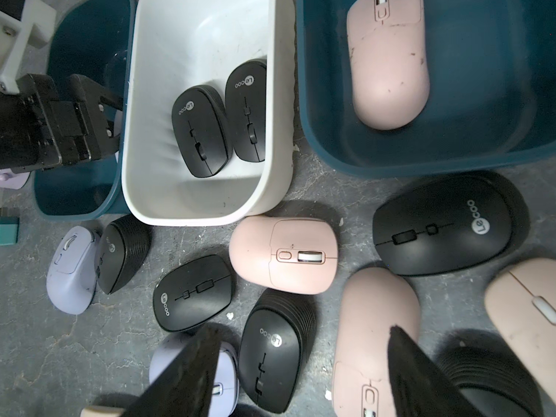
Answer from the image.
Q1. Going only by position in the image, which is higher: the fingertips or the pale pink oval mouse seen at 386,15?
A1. the pale pink oval mouse seen at 386,15

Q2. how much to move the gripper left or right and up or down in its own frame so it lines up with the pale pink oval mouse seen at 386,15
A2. 0.059 meters right and 0.117 meters up

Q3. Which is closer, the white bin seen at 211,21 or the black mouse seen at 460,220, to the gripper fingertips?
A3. the black mouse

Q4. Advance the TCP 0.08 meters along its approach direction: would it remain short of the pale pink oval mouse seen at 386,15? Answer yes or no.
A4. yes

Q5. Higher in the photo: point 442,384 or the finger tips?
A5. the finger tips

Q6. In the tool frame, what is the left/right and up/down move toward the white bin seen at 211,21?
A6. 0.113 meters left and 0.128 meters up

